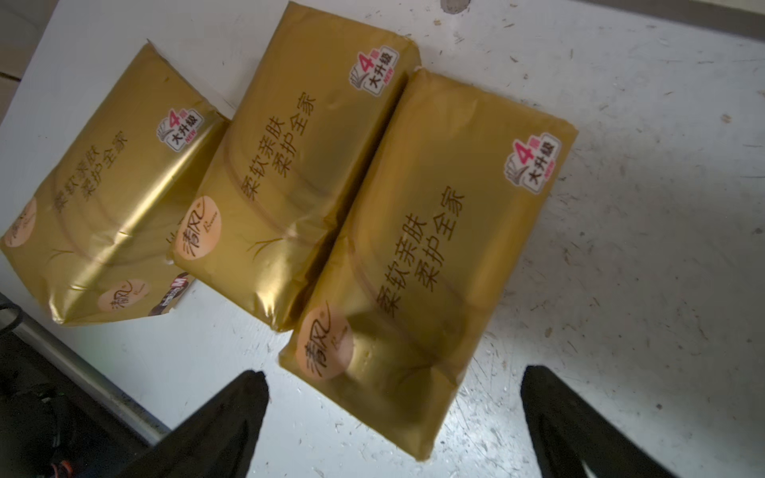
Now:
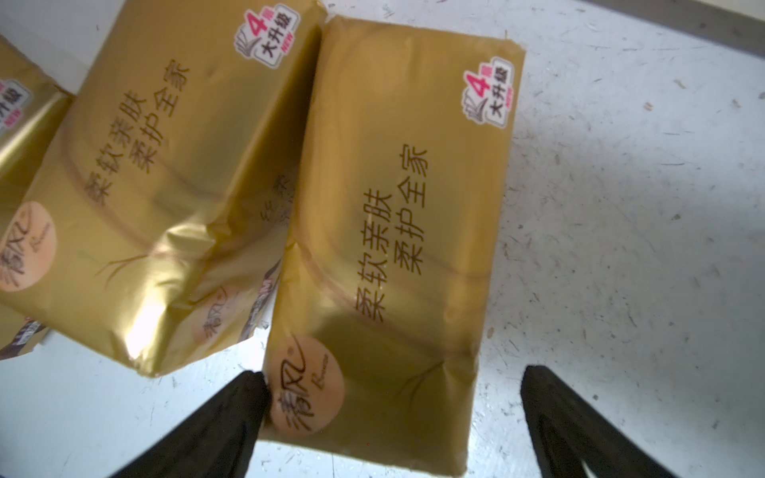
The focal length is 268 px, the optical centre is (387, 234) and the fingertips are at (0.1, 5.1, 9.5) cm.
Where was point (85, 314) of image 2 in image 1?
[237, 279]
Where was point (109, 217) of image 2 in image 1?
[257, 209]
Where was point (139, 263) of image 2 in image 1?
[276, 244]
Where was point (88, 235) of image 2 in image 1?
[242, 221]
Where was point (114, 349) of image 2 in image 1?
[254, 307]
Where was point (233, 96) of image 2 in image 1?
[346, 118]
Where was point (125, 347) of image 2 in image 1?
[263, 306]
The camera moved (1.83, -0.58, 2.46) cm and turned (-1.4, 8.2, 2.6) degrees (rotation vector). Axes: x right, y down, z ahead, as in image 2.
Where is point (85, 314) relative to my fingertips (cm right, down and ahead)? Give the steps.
In image 1: (237, 279)
Lens distortion: small
With the camera's turn undone = (237, 279) rotated by (1.4, -8.2, -2.6) degrees = (185, 285)
Parallax in x = 185 - 85 = 100 px
Pixels from centre = 185 - 387 = -202 px
Depth = (focal length × move right - pixels from centre × move ahead) / parallax = (268 × 1.83 - (-202) × 2.46) / 100 = (490.44 - (-496.92)) / 100 = 987.36 / 100 = 9.9 cm
Right of the camera ≈ -11.2 cm
Down from the camera ≈ 2.8 cm
Offset = (right, down, depth) - fingertips = (-11.2, 2.8, 9.9) - (0.1, 5.1, 9.5) = (-11.3, -2.3, 0.4) cm
Would the fingertips close on that exact spot? no
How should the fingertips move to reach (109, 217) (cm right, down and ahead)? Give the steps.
In image 1: (257, 209)
Lens distortion: small
With the camera's turn undone = (257, 209) rotated by (1.4, -8.2, -2.6) degrees = (204, 207)
Parallax in x = 204 - 109 = 95 px
Pixels from centre = 204 - 387 = -183 px
Depth = (focal length × move right - pixels from centre × move ahead) / parallax = (268 × 1.83 - (-183) × 2.46) / 95 = (490.44 - (-450.18)) / 95 = 940.62 / 95 = 9.9 cm
Right of the camera = (x - centre x) × depth / focal length = (109 - 387) × 9.9 / 268 = -10.3 cm
Down from the camera = (y - centre y) × depth / focal length = (217 - 234) × 9.9 / 268 = -0.6 cm
Offset = (right, down, depth) - fingertips = (-10.3, -0.6, 9.9) - (0.1, 5.1, 9.5) = (-10.4, -5.7, 0.4) cm
Would the fingertips close on that exact spot? no
